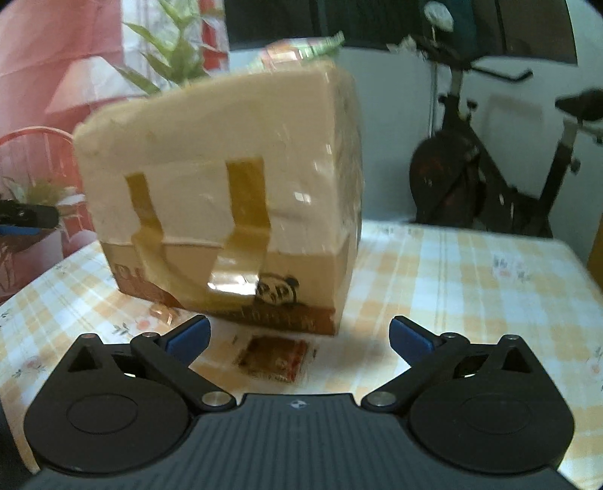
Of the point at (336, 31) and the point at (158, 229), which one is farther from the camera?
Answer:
point at (336, 31)
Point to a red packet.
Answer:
(274, 357)
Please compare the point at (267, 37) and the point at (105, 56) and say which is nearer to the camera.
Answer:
point at (105, 56)
